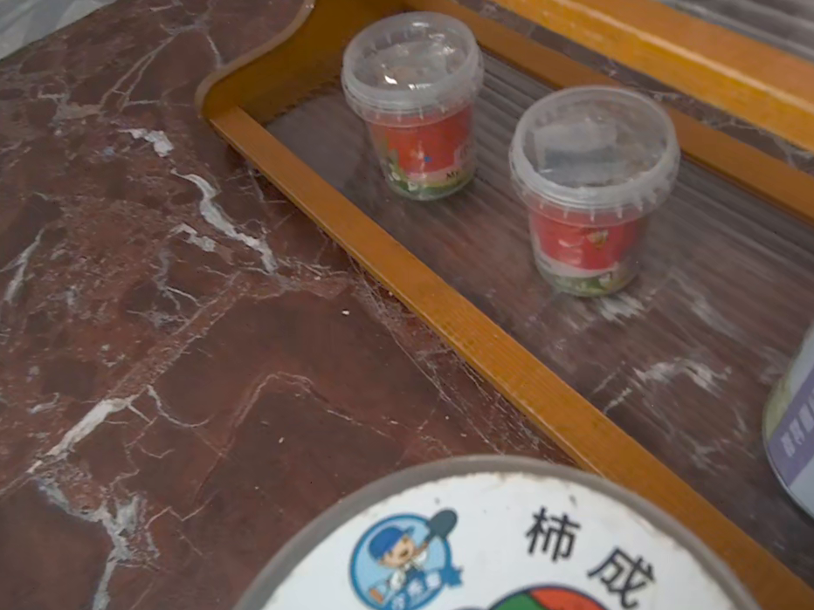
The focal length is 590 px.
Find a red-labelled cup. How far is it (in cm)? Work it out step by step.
Pixel: (597, 155)
Edges: (527, 207), (677, 167)
Span in pixels = sqrt((677 - 527)**2 + (207 - 167)**2) = 155 px
True span ~ 6.1 cm
Depth = focal length * true span / span in pixels = 590 * 6.1 / 155 = 23.2 cm
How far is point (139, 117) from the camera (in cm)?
43.3
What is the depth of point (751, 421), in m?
0.256
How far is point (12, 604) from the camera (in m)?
0.247
